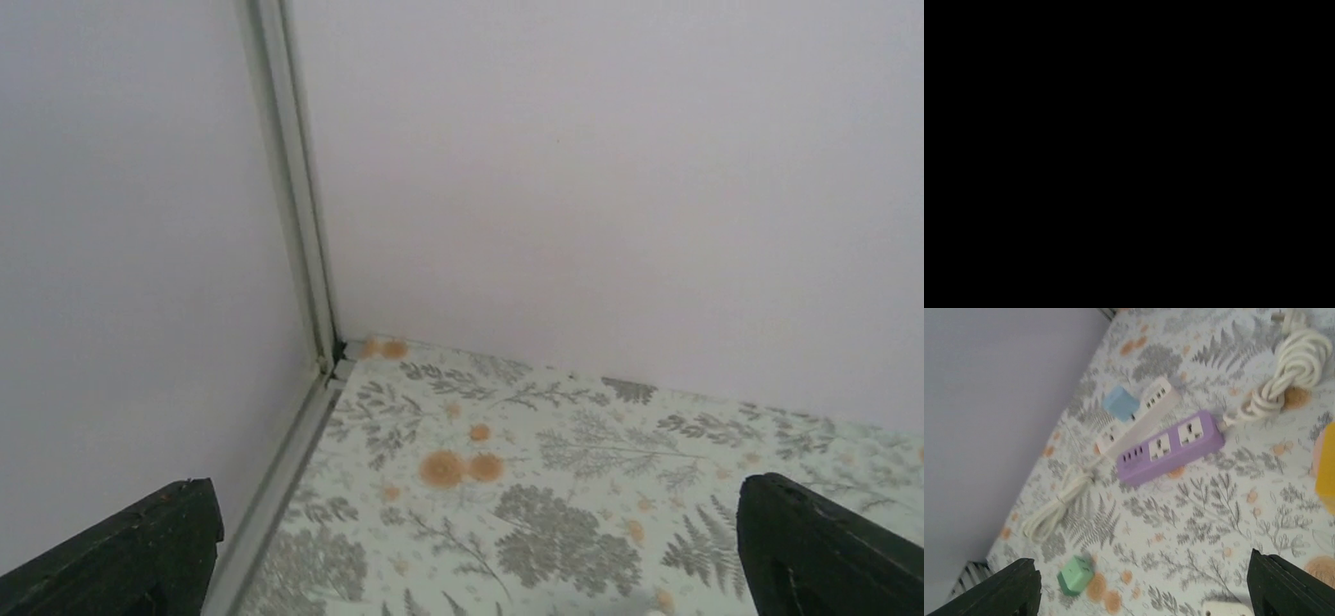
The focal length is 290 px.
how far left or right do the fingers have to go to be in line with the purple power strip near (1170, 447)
The left/right gap between the gripper fingers and the purple power strip near (1170, 447) measures 0.026 metres to the right.
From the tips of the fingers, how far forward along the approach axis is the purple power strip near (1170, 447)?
Along the tool axis, the purple power strip near (1170, 447) sits beyond the tool tip by 0.295 metres.
